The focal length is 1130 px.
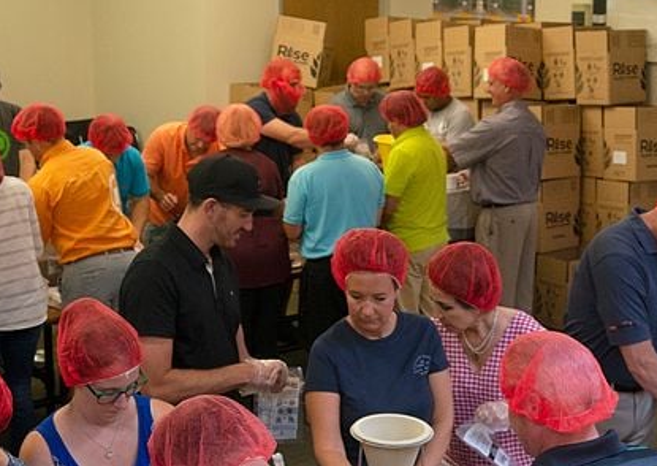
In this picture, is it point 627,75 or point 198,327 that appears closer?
point 198,327

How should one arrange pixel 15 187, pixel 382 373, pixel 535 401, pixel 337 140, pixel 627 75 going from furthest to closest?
pixel 627 75 → pixel 337 140 → pixel 15 187 → pixel 382 373 → pixel 535 401

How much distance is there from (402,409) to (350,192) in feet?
7.44

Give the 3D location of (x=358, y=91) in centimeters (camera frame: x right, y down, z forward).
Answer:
(18, -85, 678)

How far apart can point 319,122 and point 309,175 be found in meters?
0.25

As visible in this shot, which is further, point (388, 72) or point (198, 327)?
point (388, 72)

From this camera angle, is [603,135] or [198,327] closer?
[198,327]

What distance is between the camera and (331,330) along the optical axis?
3.10 meters

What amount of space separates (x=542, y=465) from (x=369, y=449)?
0.53 meters

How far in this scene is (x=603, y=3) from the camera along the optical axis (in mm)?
6979

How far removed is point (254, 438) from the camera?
6.56 feet

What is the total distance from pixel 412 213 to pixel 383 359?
9.21ft

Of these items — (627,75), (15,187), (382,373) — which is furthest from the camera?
(627,75)

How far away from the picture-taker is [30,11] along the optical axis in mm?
8928

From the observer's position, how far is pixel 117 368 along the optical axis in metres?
2.54

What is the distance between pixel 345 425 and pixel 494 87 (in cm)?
365

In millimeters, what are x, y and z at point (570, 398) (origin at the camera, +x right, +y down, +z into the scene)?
(456, 312, 2119)

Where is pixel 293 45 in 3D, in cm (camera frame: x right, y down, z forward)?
(-25, -134, 816)

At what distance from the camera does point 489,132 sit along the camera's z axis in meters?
6.21

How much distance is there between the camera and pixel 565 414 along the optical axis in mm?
2110

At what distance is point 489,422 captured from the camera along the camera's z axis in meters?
3.02

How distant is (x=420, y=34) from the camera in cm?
753

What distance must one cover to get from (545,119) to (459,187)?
0.68m
